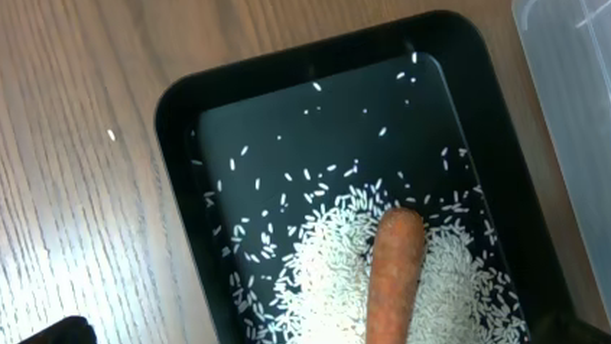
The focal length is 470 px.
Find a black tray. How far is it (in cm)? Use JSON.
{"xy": [179, 116], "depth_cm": 26.2}
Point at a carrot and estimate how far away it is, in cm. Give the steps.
Location: (393, 292)
Edge pixels: (367, 318), (409, 324)
Size in the image = √((409 − 367)² + (324 − 318)²) = 42 px
True size ≈ 2.3 cm
Depth = focal length × true size ÷ size in the image = 470 × 2.3 ÷ 42 = 25.7 cm
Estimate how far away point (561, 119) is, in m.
0.291
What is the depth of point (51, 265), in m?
0.260
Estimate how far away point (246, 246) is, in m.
0.273
